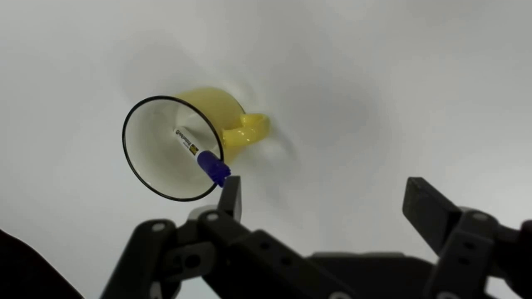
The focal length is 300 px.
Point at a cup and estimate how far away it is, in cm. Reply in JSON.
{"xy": [204, 109], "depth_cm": 25.0}
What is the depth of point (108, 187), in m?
0.415
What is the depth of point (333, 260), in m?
0.093
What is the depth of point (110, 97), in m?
0.362
